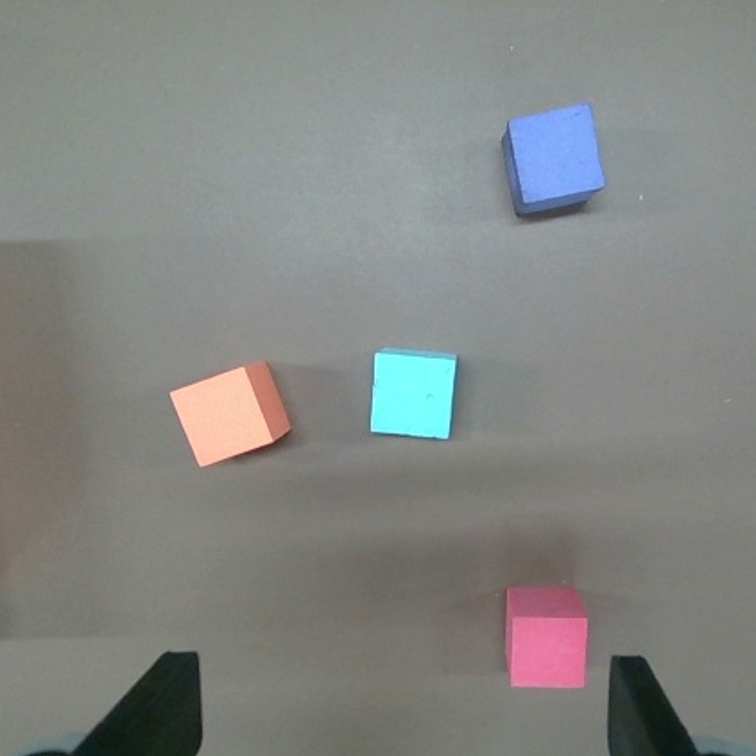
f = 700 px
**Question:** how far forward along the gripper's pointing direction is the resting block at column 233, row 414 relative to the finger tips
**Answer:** 0.347 meters along the approach axis.

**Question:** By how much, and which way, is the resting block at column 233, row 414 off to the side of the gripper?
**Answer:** Should be 0.150 meters to the left.

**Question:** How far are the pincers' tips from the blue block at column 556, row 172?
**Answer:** My estimate: 0.400 meters.

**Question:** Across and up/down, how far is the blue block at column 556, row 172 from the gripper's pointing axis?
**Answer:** It's 0.083 meters to the right and 0.198 meters up.

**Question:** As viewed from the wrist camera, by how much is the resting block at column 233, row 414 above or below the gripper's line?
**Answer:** Just 0.028 meters up.

